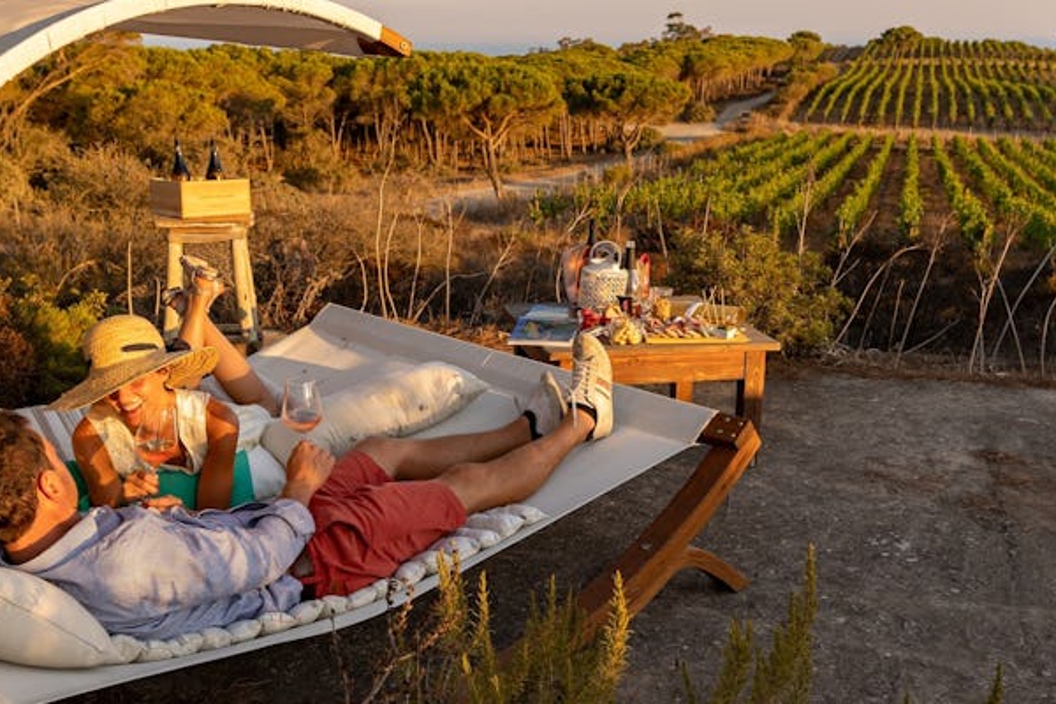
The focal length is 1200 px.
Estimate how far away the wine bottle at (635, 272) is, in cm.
463.7
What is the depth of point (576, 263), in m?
4.746
